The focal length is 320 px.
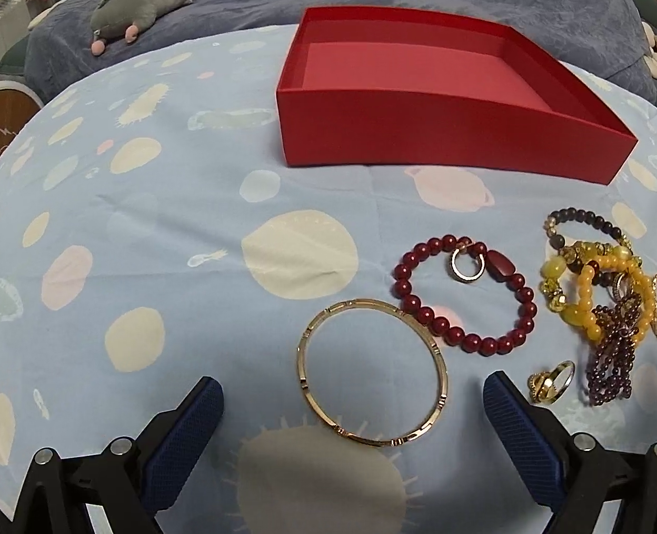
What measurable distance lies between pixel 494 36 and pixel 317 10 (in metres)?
0.210

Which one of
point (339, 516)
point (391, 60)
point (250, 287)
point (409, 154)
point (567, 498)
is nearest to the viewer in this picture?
point (567, 498)

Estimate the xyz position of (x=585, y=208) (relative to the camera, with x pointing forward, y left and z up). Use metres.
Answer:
(0.163, -0.168, 0.041)

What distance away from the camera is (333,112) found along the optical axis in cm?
15.6

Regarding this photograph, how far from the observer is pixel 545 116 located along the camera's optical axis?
0.140 m

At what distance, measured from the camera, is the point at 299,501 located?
92mm

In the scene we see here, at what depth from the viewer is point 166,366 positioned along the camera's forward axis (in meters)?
0.122

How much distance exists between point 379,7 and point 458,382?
14.57 inches

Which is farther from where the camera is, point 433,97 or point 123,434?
point 433,97

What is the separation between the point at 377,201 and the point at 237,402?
11.7 centimetres

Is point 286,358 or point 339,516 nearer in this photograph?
point 339,516

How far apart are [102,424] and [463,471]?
0.152 metres

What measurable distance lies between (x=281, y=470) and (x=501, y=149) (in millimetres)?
200

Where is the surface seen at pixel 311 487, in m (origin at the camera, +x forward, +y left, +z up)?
(0.095, 0.007, -0.077)

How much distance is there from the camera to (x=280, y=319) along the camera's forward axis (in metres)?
0.132

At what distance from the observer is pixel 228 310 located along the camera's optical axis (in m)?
0.136

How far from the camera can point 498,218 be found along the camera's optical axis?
15.8 cm

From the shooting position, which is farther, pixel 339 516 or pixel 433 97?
pixel 433 97

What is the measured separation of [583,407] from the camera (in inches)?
3.95

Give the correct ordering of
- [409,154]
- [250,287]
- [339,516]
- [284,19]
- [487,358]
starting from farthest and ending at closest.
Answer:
[284,19], [409,154], [250,287], [487,358], [339,516]

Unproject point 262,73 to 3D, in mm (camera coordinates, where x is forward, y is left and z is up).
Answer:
(268, 66, 186)

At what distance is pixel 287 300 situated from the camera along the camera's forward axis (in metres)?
0.137

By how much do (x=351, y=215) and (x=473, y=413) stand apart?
0.354 feet
